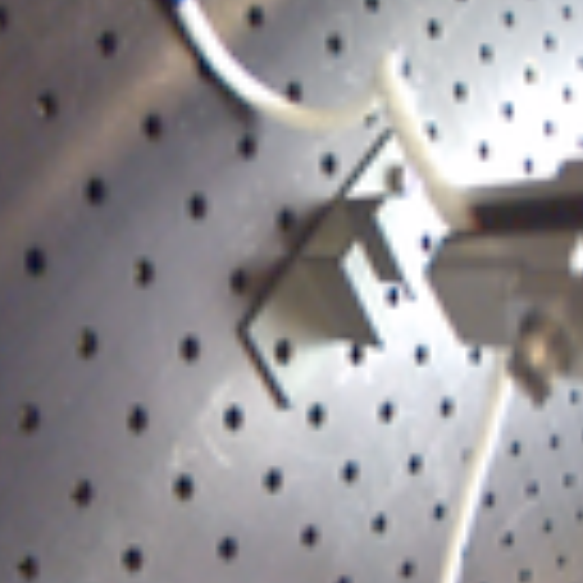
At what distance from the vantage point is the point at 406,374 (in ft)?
0.869

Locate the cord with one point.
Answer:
[208,48]

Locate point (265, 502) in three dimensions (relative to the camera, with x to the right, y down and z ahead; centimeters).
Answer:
(-0.9, 5.5, 22.9)

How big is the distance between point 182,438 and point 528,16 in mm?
226

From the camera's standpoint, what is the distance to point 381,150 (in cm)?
24.9

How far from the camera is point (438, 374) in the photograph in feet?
0.904

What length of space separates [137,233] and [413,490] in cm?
13.9

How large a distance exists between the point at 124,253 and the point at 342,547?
4.66 inches

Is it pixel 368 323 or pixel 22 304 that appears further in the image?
pixel 368 323

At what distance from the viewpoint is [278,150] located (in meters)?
0.229

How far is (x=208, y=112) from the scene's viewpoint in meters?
0.213

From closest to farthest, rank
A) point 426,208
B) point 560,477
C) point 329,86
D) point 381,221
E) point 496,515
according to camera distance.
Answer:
1. point 381,221
2. point 329,86
3. point 426,208
4. point 496,515
5. point 560,477

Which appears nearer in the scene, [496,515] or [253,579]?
[253,579]

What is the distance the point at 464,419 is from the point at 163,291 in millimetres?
146

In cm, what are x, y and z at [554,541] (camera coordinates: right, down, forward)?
(14.0, 10.2, 33.4)

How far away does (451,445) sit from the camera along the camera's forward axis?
11.09 inches

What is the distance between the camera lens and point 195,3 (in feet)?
0.680

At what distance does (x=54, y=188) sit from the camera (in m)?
0.186
